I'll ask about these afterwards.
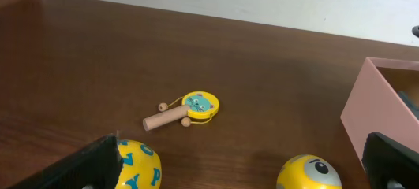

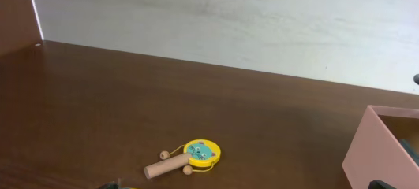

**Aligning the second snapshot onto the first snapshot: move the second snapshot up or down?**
up

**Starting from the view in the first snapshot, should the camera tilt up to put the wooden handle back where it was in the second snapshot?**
yes

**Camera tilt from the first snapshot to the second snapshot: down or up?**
up

